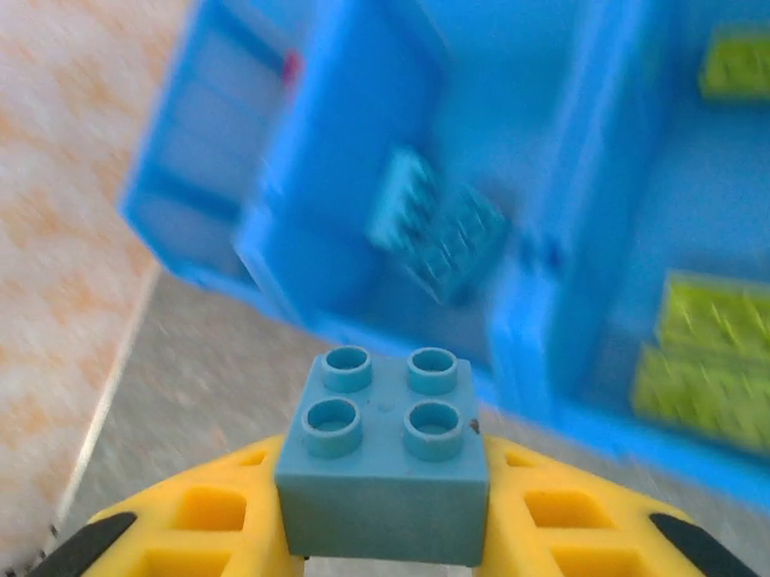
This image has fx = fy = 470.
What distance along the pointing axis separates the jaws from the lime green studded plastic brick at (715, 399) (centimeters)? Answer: 10.3
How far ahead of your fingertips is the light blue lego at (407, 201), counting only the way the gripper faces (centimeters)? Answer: 23.3
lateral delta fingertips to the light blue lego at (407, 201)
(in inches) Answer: right by 0.4
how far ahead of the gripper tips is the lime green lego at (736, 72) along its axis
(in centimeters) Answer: 19.4
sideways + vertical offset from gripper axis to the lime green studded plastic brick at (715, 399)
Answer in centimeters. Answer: right by 15.1, then down by 7.0
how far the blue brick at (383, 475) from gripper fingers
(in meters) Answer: 0.024
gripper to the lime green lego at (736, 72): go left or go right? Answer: right
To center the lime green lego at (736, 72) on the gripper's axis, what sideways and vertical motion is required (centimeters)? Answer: right by 17.8, then up by 6.6
